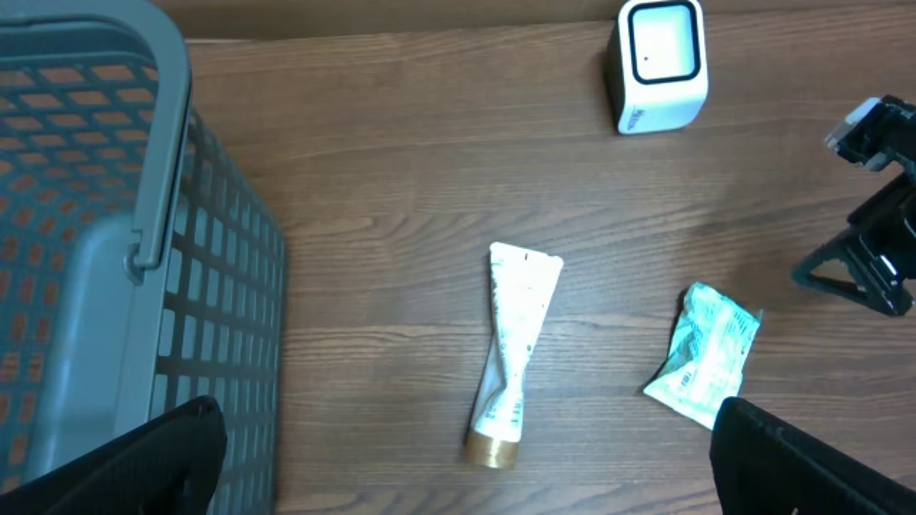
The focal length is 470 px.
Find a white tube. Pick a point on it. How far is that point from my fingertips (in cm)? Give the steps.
Where the fingertips would meet: at (455, 423), depth ≈ 9.5 cm
White tube: at (525, 269), depth ≈ 47.1 cm
Ahead = object depth - fingertip depth = 47.1 - 9.5 = 37.6 cm
Right of the fingertips ≈ 6.7 cm
Down from the fingertips ≈ -2.3 cm
Straight-line distance = √(ahead² + right² + down²) = √(37.6² + 6.7² + (-2.3)²) = 38.3 cm
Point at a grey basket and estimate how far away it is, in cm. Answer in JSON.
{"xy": [145, 263], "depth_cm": 22.6}
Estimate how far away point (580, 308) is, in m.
0.490
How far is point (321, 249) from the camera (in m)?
0.520
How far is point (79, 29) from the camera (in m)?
0.277
